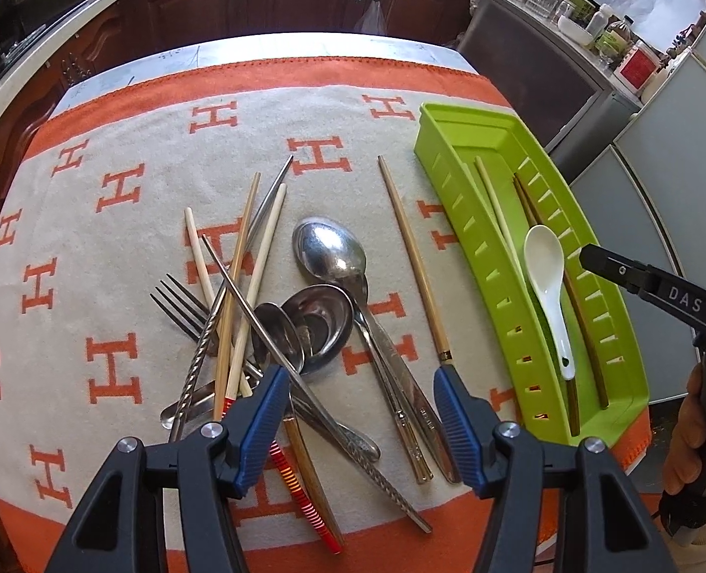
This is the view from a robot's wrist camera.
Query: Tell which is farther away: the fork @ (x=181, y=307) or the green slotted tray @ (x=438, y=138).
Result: The green slotted tray.
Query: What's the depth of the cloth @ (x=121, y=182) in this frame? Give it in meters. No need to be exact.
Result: 0.20 m.
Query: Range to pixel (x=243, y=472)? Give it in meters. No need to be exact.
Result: 0.07 m.
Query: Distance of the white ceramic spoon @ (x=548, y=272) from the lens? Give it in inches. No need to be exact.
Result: 9 in.
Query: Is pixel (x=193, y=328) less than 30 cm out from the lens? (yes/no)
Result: Yes.
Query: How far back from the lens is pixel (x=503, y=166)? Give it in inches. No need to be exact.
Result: 11 in.
